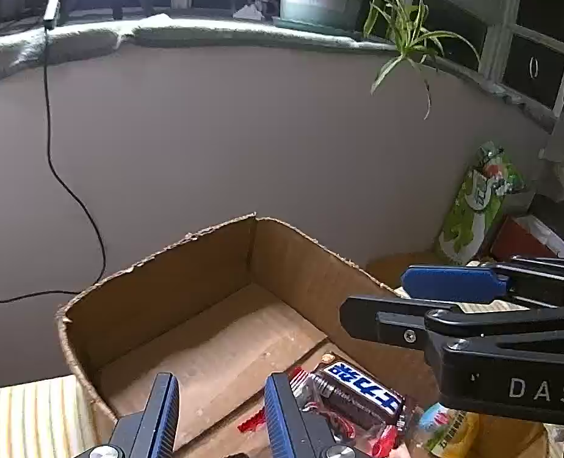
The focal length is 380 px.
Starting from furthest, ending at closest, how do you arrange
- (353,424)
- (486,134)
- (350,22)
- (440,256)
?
(440,256) → (486,134) → (350,22) → (353,424)

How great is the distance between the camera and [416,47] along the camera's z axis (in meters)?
0.406

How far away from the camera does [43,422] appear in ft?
0.559

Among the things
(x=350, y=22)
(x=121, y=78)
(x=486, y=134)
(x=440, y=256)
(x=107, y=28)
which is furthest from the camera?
(x=440, y=256)

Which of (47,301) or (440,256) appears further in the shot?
(440,256)

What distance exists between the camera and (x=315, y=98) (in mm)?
534

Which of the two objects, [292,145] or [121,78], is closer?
[121,78]

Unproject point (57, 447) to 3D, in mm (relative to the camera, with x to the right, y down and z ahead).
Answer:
(-128, 124, 161)

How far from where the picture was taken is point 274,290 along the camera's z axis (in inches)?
11.55

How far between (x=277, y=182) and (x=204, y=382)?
0.407 metres

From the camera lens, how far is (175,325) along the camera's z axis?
0.251 metres

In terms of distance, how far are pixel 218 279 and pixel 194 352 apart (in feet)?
0.193

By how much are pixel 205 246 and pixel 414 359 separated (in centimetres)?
16.1

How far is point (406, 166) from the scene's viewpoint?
0.698 m

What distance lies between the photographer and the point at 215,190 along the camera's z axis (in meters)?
0.543

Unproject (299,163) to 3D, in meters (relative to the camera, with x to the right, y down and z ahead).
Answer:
(0.029, -0.102, 0.586)

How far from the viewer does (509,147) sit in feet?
2.702

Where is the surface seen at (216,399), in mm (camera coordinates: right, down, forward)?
(-38, 103, 209)

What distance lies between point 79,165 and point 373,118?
0.455 meters

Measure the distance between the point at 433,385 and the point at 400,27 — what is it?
1.293 feet

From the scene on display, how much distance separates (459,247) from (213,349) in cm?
76.3

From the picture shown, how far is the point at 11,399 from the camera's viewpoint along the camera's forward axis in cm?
17.5

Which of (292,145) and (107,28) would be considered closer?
(107,28)
